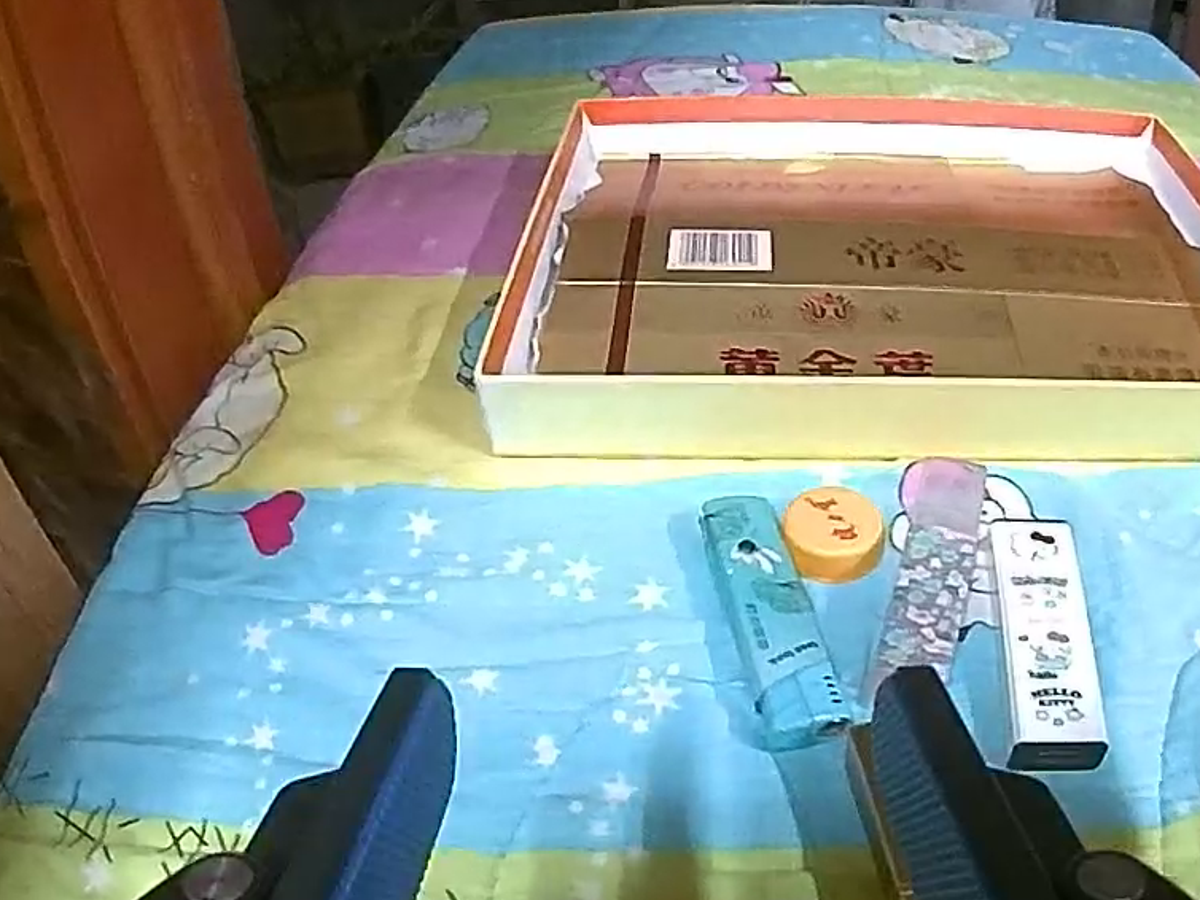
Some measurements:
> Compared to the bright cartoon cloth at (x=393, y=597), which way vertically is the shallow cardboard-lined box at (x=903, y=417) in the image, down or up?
Up.
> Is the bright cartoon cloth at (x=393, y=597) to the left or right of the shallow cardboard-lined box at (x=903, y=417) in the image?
Left.
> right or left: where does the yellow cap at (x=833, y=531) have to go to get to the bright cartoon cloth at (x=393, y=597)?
Left.
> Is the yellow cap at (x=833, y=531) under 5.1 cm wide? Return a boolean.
True
